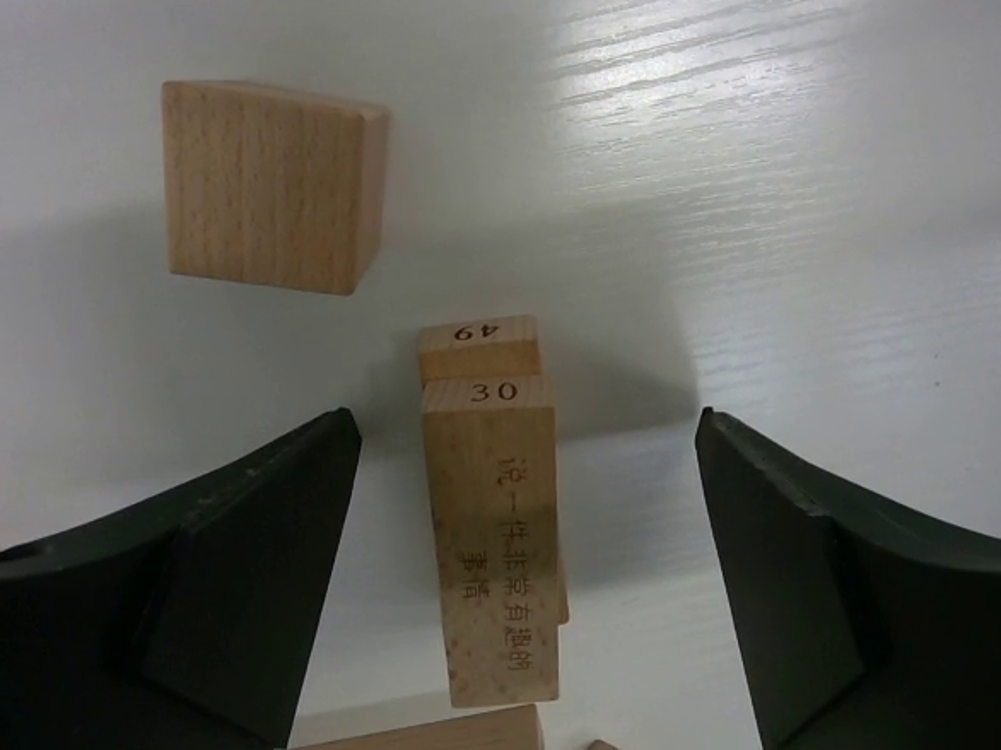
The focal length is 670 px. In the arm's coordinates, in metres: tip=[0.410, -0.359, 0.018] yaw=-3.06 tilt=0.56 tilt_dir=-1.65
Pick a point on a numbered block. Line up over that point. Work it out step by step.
Numbered block: at (491, 443)
Where the gripper would land: (522, 424)
Error right in the image ≈ -0.007 m
Error up in the image ≈ 0.008 m, ignoring height (the point only appears below the landing spot because of the viewpoint)
Image right, in the arm's axes = (cos(yaw), sin(yaw)) = (cos(-3.06), sin(-3.06)) = (-0.997, -0.082)
Image up, in the arm's axes = (-sin(yaw), cos(yaw)) = (0.082, -0.997)
Move = error right × image right + error up × image up = -0.007 × (-0.997, -0.082) + 0.008 × (0.082, -0.997) = (0.008, -0.007) m
Target = tip + move = (0.410, -0.359) + (0.008, -0.007) = (0.418, -0.366) m
Length of the move = √(0.008² + (-0.007)²) = 0.011 m
Lined up before moving (within 0.02 m)? 0.011 < 0.02, so yes
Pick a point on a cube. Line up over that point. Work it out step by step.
Cube: at (275, 173)
Where the gripper would land: (522, 424)
Error right in the image ≈ -0.038 m
Error up in the image ≈ 0.057 m
Image right, in the arm's axes = (cos(yaw), sin(yaw)) = (cos(-3.06), sin(-3.06)) = (-0.997, -0.082)
Image up, in the arm's axes = (-sin(yaw), cos(yaw)) = (0.082, -0.997)
Move = error right × image right + error up × image up = -0.038 × (-0.997, -0.082) + 0.057 × (0.082, -0.997) = (0.043, -0.054) m
Target = tip + move = (0.410, -0.359) + (0.043, -0.054) = (0.453, -0.413) m
Length of the move = √(0.043² + (-0.054)²) = 0.069 m
Lined up before moving (within 0.02 m)? 0.069 ≥ 0.02, so no
